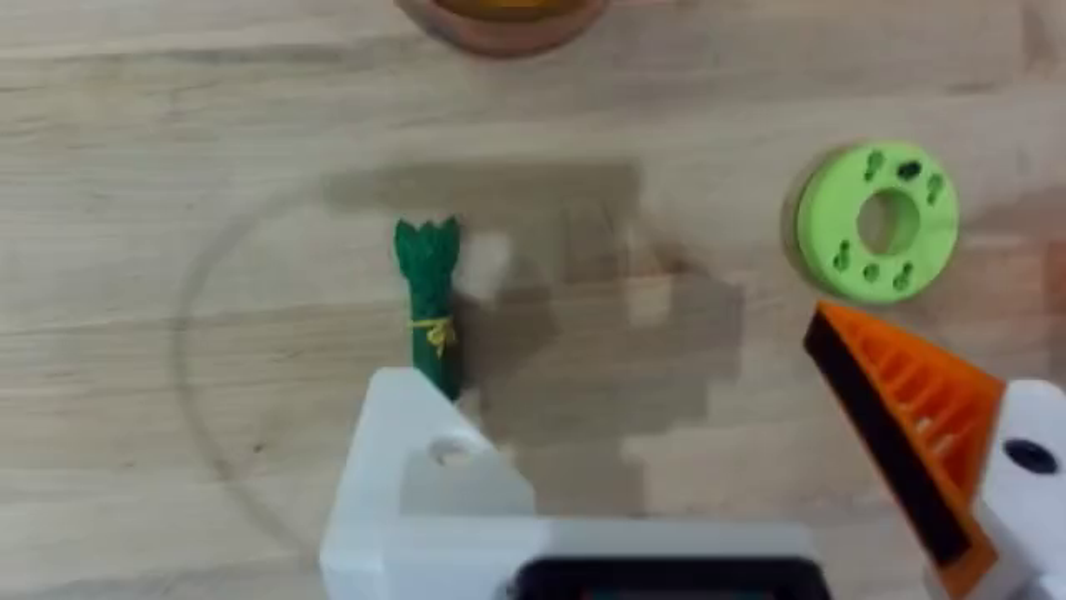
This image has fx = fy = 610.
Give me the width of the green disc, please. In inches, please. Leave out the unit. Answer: 3.6
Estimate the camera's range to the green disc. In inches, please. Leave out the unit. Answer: 13.3
